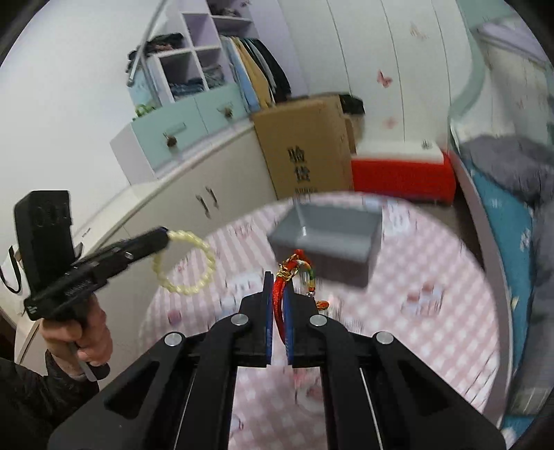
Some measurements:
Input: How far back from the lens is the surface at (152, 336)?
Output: 0.283 m.
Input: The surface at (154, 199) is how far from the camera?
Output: 0.724 m.
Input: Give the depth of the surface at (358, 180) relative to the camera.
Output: 1.422 m.
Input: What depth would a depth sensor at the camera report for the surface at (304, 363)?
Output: 0.065 m.
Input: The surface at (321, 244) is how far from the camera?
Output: 0.342 m.
